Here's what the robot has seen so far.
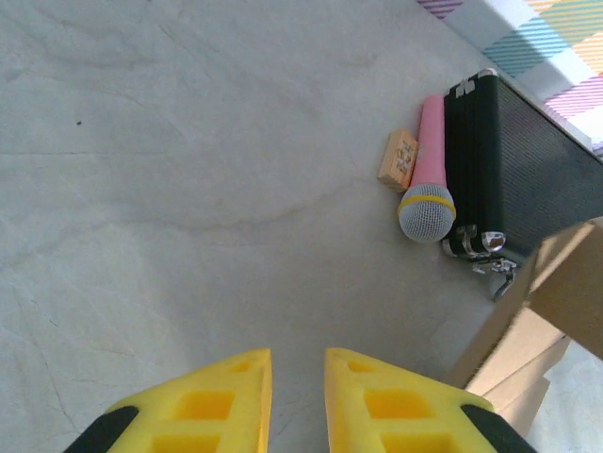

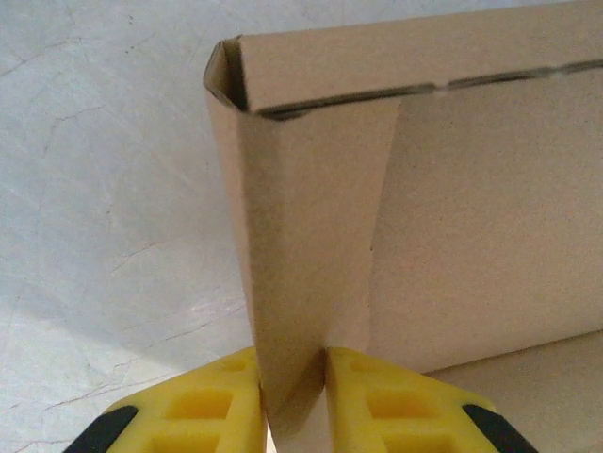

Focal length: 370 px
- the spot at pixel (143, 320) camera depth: 12.3 centimetres
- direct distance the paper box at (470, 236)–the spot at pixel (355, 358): 6.7 centimetres
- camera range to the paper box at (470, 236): 12.4 centimetres
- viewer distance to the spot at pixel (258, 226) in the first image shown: 28.1 centimetres
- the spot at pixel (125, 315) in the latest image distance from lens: 12.1 centimetres
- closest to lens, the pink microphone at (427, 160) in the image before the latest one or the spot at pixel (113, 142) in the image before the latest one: The spot at pixel (113, 142) in the image before the latest one
